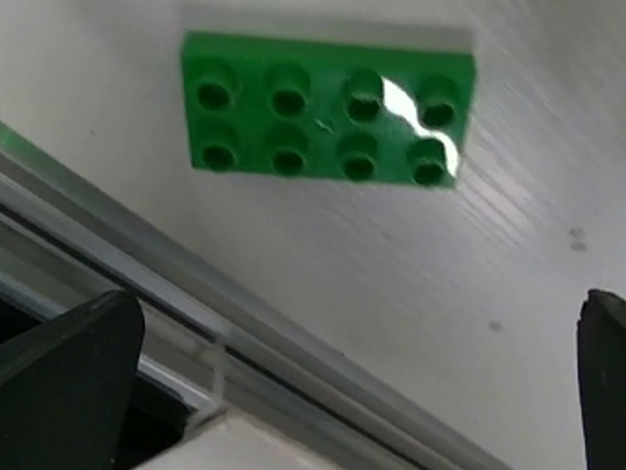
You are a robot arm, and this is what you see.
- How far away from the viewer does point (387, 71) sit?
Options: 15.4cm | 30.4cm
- 15.4cm
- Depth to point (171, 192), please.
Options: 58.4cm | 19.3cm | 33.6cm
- 19.3cm
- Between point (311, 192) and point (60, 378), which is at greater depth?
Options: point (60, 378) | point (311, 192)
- point (311, 192)
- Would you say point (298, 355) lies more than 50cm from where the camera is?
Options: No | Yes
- No
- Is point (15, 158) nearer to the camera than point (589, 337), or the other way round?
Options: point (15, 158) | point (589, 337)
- point (589, 337)
